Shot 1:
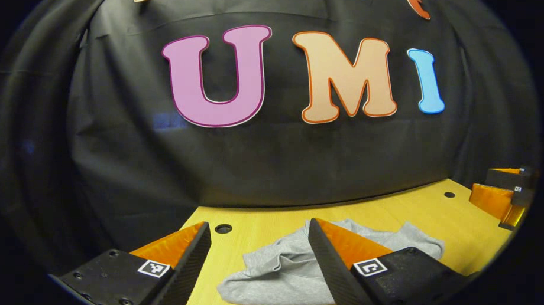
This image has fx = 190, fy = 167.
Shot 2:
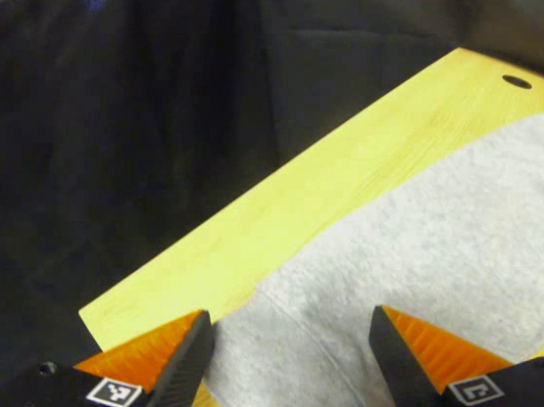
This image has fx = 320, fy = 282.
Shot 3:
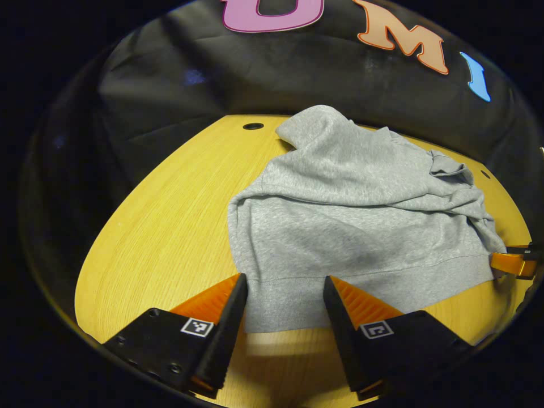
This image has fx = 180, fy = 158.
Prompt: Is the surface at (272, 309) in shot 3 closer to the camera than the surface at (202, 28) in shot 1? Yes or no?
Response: Yes.

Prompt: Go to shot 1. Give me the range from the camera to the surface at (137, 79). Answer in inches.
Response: 16.0

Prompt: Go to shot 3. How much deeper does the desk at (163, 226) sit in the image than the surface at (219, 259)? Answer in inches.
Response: 1.2

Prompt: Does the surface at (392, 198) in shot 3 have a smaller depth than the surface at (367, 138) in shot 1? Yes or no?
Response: Yes.

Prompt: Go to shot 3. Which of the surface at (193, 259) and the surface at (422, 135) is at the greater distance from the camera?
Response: surface at (422, 135)

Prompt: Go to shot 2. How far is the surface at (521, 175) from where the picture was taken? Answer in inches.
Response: 7.9

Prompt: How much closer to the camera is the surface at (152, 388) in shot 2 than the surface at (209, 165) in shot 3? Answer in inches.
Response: 8.5

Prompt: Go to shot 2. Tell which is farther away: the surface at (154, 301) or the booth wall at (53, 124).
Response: booth wall at (53, 124)

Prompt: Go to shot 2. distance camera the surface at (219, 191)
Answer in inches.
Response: 26.3

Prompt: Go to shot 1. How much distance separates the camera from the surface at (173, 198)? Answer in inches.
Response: 21.1

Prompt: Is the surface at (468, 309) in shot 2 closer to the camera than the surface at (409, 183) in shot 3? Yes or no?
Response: Yes.

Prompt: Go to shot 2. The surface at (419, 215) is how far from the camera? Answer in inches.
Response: 7.5

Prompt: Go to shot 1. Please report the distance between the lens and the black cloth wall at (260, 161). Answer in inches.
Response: 19.8

